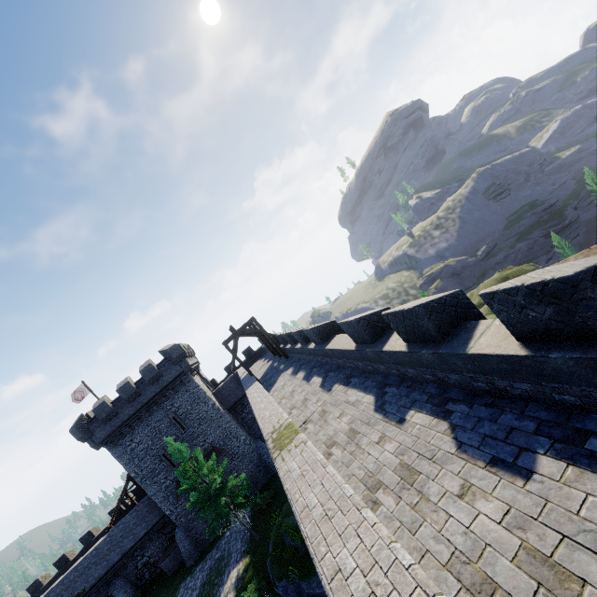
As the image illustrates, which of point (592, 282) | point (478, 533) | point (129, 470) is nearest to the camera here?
point (592, 282)

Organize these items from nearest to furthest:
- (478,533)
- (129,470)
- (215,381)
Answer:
(478,533) → (129,470) → (215,381)

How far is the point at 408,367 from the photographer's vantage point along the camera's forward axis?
7.66 meters

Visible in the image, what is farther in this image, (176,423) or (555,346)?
(176,423)

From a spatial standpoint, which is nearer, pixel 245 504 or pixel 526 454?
pixel 526 454

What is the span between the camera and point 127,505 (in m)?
31.5

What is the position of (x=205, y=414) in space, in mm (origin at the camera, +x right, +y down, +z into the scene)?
(-9571, 11976, 30781)

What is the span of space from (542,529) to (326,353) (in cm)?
988

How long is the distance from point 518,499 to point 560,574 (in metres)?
0.84

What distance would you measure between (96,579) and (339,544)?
133ft

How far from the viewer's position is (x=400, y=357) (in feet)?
24.8

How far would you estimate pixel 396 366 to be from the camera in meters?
8.13

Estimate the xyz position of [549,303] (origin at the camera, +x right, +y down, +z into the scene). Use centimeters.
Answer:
(315, 6, 374)

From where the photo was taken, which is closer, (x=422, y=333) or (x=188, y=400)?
(x=422, y=333)

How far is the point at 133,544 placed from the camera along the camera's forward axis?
3020 cm

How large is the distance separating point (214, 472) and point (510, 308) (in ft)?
85.3

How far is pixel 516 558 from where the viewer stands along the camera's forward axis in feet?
11.1

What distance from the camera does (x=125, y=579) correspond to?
2980 cm

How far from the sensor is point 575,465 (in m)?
3.71

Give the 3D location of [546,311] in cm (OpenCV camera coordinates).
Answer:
(319, 16, 385)

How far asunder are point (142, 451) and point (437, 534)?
32.3 metres

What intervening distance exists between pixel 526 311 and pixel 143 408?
3287cm

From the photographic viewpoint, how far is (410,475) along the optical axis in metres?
5.42
